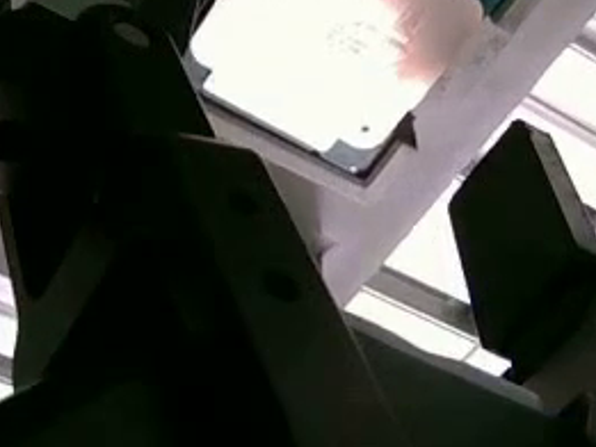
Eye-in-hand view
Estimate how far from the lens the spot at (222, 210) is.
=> I'd say 8.8cm.
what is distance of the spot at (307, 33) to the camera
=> Roughly 16.1cm from the viewpoint.
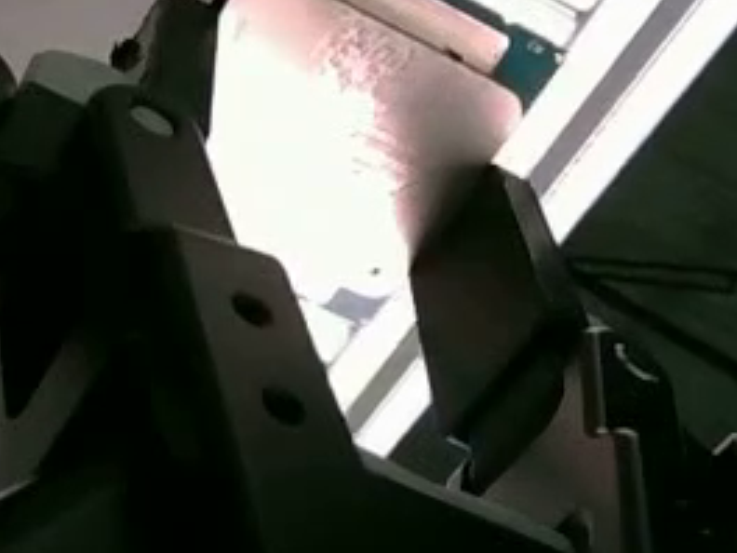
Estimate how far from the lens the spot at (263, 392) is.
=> I'd say 8.1cm.
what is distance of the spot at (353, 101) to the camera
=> Roughly 14.5cm from the viewpoint.
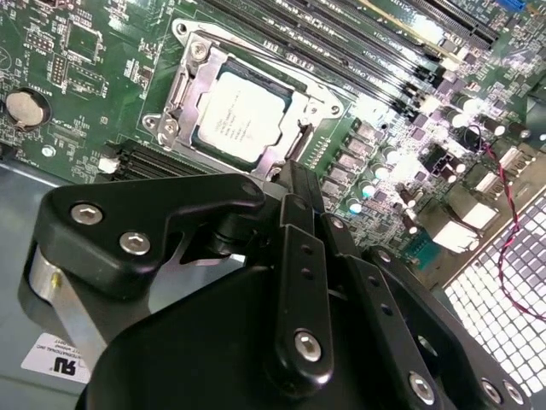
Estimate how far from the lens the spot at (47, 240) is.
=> I'd say 6.9cm.
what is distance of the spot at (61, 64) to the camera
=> Roughly 18.7cm from the viewpoint.
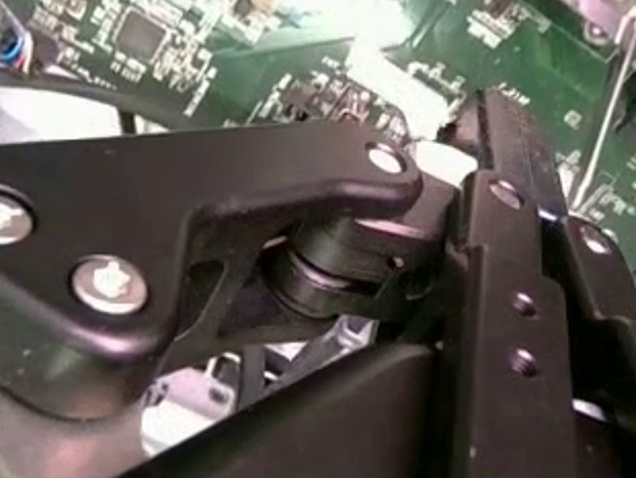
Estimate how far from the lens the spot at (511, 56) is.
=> I'd say 21.6cm.
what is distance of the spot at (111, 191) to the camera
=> Roughly 8.5cm from the viewpoint.
